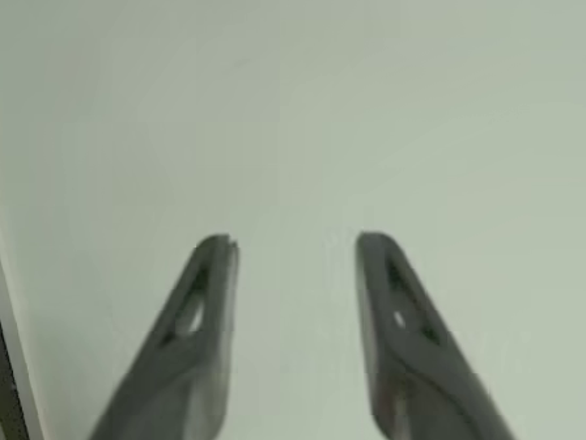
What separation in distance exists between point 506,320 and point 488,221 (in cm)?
14.7

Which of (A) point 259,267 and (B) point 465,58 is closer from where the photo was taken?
(B) point 465,58

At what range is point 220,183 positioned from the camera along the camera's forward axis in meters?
0.75

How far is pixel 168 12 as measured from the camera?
652 mm

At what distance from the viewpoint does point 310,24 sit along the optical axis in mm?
648

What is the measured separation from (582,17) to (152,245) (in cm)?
54.4

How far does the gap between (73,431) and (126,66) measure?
23.23 inches

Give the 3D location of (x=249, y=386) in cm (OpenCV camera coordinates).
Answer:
(-6.0, 23.4, 90.2)

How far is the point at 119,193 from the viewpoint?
2.500ft

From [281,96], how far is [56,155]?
277 millimetres

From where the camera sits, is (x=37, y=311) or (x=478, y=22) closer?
(x=478, y=22)

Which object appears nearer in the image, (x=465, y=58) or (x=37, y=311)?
(x=465, y=58)

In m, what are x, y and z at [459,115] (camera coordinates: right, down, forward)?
(0.180, -0.112, 0.687)

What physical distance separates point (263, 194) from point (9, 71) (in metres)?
0.32

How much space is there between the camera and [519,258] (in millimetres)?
770

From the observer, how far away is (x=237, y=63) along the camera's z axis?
26.54 inches

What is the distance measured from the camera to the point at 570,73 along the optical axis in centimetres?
65.6

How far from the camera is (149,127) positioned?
717 millimetres

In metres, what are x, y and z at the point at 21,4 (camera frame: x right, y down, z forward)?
(-0.284, -0.226, 0.657)

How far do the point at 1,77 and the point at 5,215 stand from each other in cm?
18.1

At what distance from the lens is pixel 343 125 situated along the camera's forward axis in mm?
700
